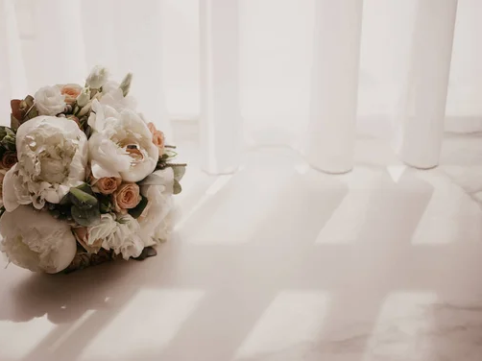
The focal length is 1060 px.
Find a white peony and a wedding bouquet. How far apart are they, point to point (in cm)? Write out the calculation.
White peony: at (45, 162), depth ≈ 129.7 cm
Wedding bouquet: at (79, 178), depth ≈ 132.2 cm
Gap in the image plane ≈ 4.3 cm
Depth gap = 132.2 - 129.7 = 2.5 cm
Distance = √(gap in the image plane² + depth gap²) = √(4.3² + 2.5²) = 5.0 cm
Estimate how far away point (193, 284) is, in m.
1.381
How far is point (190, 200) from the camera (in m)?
1.632
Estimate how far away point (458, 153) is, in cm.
176.7
